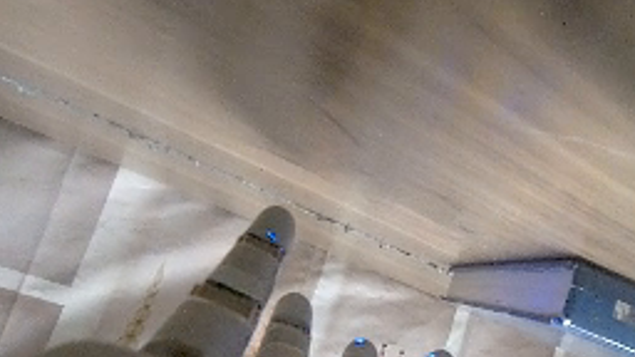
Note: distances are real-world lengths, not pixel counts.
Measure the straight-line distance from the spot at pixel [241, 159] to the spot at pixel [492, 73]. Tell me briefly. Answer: Around 0.196 m.
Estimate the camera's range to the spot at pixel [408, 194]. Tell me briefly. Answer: Around 0.204 m.
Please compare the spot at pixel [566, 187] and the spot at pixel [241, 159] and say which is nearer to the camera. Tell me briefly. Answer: The spot at pixel [566, 187] sits closer.
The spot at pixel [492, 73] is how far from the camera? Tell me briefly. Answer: That's 0.095 m.
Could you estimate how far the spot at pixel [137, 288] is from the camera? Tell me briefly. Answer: 0.583 m.
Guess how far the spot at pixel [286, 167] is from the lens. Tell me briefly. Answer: Roughly 0.254 m.
